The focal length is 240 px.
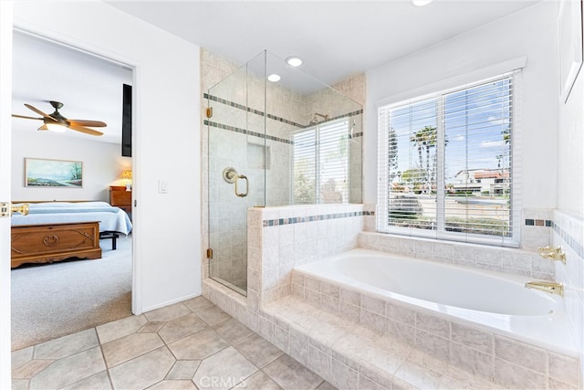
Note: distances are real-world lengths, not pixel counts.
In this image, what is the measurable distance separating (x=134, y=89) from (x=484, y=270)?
321 centimetres

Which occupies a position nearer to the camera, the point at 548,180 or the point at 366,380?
the point at 366,380

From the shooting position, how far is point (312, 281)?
181cm

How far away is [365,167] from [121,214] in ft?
15.1

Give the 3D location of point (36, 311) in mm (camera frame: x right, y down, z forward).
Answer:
(-2196, 1006, 2105)

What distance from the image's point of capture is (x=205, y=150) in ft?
8.18

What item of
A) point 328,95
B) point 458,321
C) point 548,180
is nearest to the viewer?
point 458,321

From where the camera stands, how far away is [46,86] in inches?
132

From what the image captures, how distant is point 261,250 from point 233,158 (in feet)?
3.54

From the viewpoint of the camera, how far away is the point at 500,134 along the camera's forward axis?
6.48ft

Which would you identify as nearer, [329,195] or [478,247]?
[478,247]

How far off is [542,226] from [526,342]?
49.1 inches

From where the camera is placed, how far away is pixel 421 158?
2.40 m

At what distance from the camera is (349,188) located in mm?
2764

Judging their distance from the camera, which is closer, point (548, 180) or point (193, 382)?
point (193, 382)

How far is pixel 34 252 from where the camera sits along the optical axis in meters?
3.52

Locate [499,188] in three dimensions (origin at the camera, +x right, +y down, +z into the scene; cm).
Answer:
(168, -5, 198)

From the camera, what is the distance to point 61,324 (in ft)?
6.24

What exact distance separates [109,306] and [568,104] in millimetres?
3659

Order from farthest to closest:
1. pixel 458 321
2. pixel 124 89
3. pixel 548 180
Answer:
pixel 124 89, pixel 548 180, pixel 458 321

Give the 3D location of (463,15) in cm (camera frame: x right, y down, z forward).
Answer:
(136, -142, 194)

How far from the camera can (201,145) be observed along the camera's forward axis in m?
2.47

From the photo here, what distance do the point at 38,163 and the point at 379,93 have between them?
7.30m
